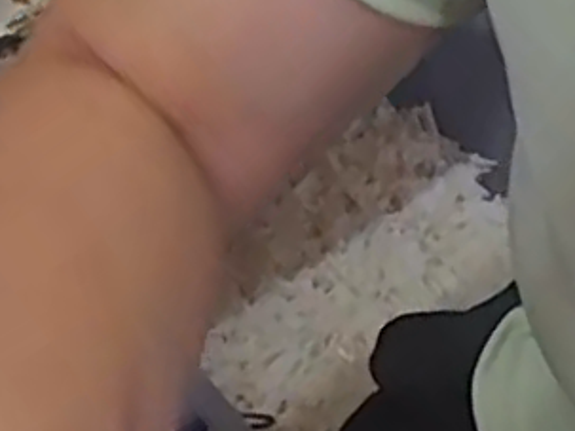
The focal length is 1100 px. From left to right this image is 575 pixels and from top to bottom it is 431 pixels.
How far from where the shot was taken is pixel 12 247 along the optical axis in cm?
25.2

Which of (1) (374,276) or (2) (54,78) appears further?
(1) (374,276)

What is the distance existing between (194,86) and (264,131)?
0.079ft

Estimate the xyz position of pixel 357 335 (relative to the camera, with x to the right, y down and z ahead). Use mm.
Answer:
(66, 112, 1040)

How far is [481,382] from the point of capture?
1.418 ft

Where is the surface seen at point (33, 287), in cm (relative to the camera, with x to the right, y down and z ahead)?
(-5.7, 1.6, 24.4)

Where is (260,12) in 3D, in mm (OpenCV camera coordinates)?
(-7, -56, 302)

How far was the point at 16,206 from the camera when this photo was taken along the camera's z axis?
260mm

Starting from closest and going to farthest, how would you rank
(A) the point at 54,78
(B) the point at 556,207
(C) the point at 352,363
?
(B) the point at 556,207
(A) the point at 54,78
(C) the point at 352,363

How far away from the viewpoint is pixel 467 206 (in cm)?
113.5

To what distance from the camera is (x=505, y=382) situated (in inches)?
16.83

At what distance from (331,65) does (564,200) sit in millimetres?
82

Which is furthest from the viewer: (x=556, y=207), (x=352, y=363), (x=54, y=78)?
(x=352, y=363)

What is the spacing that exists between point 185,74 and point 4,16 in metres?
0.22

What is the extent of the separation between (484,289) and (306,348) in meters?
0.20

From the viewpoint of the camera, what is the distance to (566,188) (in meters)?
0.26

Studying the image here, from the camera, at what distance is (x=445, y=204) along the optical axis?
1.12 meters

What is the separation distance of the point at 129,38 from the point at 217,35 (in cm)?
2.4

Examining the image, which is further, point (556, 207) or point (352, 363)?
point (352, 363)

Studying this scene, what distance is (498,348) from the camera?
0.44 m

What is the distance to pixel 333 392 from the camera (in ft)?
3.20
